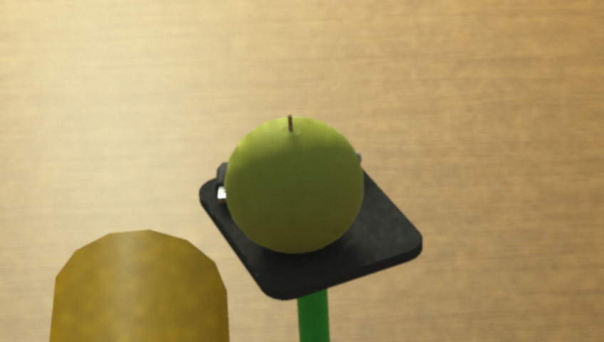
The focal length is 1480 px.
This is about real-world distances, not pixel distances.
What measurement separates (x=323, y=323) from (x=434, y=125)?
17.20 inches

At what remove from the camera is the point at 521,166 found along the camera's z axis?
1287 millimetres

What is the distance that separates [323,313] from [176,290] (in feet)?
1.27

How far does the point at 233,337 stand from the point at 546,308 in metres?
0.24

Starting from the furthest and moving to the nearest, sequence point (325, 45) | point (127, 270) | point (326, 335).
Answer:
point (325, 45) → point (326, 335) → point (127, 270)

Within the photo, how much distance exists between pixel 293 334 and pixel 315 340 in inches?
6.62

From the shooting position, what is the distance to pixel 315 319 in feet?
3.09

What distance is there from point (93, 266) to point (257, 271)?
29.3 cm

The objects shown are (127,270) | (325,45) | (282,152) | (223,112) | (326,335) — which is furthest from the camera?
(325,45)

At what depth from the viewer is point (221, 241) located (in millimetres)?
1219

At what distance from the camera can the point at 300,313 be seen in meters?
0.94

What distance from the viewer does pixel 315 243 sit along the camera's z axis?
84.5cm

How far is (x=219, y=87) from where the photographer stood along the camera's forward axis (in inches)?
55.89

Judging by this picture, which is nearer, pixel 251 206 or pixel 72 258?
pixel 72 258

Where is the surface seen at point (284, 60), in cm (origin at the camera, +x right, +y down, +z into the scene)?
(-1.7, -10.8, 145.6)

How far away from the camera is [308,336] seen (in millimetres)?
950

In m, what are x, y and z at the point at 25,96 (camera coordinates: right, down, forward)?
(-0.267, -0.072, 1.424)

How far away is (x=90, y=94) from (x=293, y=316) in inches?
15.52

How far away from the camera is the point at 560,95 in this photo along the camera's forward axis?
1.38 m

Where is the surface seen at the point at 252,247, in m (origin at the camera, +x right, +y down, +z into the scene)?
(-0.029, 0.046, 0.880)

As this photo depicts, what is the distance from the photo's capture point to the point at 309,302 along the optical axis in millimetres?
934

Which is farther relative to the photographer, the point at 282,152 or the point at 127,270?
the point at 282,152

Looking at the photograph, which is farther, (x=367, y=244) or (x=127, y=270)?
(x=367, y=244)
